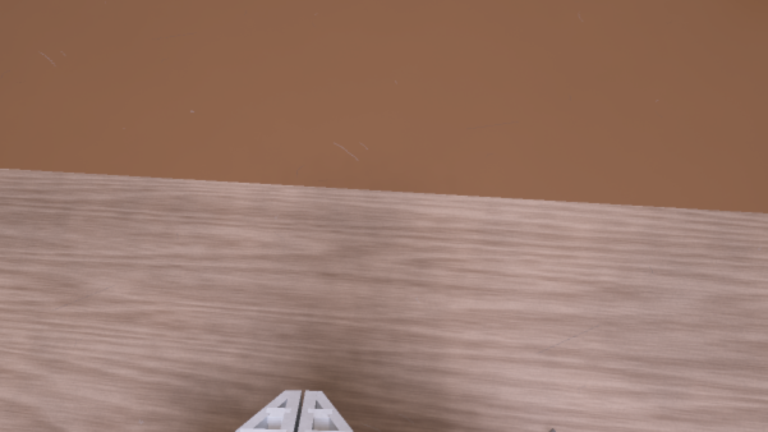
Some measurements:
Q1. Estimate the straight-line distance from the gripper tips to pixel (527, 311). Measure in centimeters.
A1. 11.8 centimeters

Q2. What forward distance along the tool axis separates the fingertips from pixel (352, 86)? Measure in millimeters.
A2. 168 millimeters

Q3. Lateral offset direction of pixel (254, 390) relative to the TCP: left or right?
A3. left

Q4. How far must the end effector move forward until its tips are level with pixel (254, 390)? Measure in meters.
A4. 0.071 meters

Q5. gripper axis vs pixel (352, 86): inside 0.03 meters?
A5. nope

